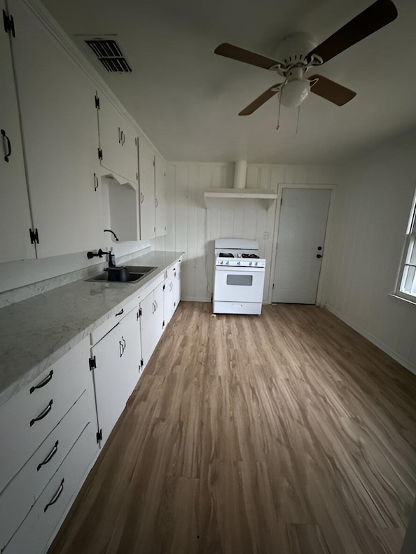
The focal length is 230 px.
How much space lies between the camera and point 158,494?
1169 millimetres

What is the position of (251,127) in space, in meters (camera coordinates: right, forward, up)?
(0.45, 2.42, 1.55)

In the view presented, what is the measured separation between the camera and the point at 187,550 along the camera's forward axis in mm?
966

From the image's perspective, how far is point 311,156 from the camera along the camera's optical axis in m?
3.35

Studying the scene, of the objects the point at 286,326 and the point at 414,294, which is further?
the point at 286,326

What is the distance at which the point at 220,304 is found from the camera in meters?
3.61

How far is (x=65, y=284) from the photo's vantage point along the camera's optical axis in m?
1.73

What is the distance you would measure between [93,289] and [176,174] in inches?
113

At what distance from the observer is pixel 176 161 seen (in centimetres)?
378

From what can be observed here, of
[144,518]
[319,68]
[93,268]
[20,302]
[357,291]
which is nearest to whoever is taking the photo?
[144,518]

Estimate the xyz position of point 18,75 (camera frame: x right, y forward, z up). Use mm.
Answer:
(-821, 1000, 867)

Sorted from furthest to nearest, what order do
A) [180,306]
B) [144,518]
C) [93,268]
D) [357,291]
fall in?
[180,306], [357,291], [93,268], [144,518]

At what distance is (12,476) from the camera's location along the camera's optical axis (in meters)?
0.70

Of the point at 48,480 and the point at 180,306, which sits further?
the point at 180,306

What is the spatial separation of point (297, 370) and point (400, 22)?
2479 millimetres

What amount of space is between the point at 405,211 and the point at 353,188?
1.11 m

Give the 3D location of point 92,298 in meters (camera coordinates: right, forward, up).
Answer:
(-0.72, 1.41, -0.14)

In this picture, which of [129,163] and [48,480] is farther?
[129,163]

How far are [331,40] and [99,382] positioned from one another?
2.06m

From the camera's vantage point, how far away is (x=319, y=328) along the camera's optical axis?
328cm

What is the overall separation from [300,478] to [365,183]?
3.51m

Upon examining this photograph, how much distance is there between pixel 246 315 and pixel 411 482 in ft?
8.29

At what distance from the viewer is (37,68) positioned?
110 cm
